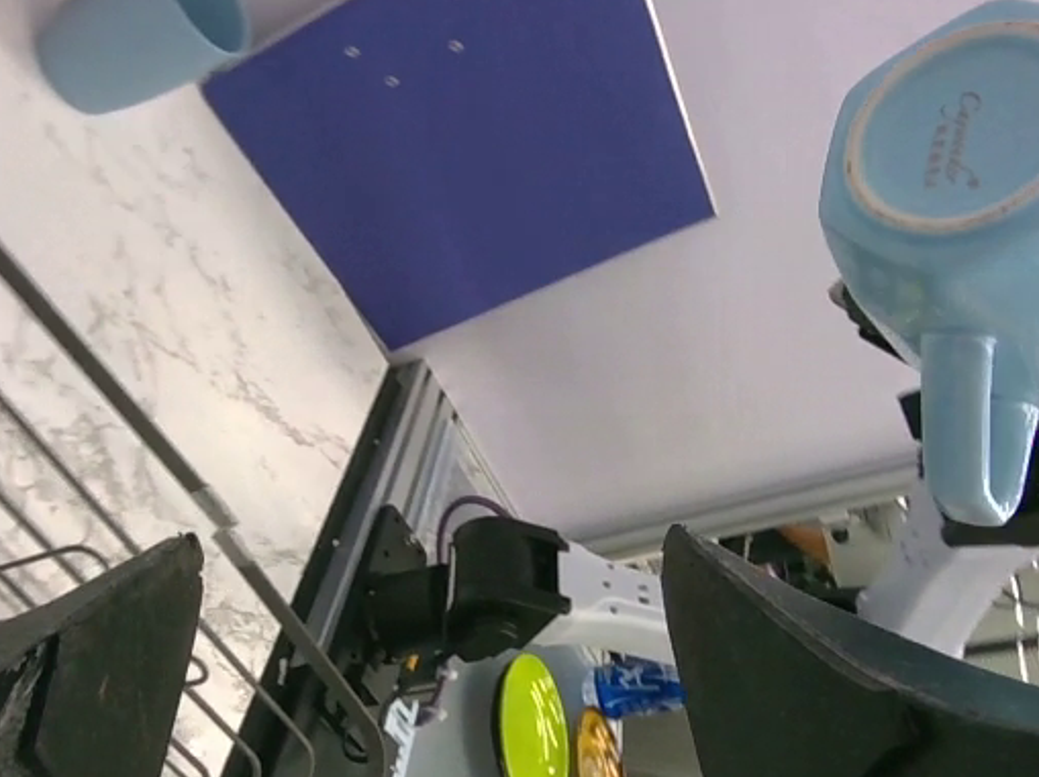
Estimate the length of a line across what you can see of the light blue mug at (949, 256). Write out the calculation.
Actual span ≈ 12.6 cm
Edges: (949, 23), (949, 516)
Span in pixels = 516 − 23 = 493 px
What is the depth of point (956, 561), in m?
0.451
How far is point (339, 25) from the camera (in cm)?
55.8
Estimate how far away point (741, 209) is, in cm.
67.2
